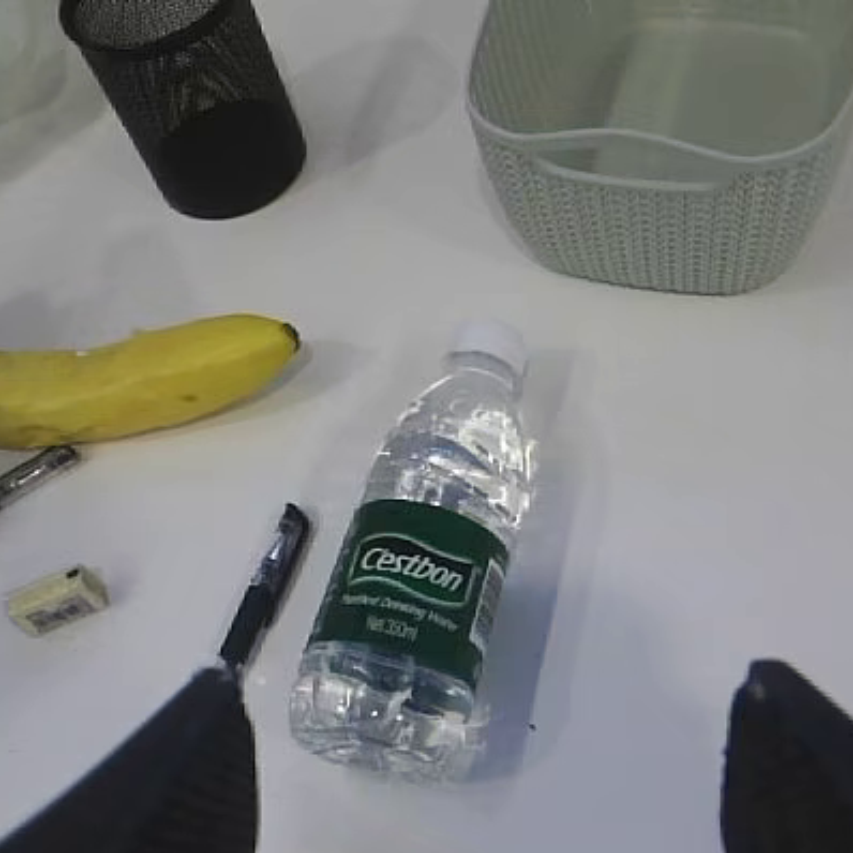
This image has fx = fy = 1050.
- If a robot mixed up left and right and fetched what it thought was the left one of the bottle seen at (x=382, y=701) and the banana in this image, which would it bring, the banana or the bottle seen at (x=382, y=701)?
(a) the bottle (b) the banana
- (a) the bottle
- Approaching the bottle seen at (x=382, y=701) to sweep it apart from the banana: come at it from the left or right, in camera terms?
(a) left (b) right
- (a) left
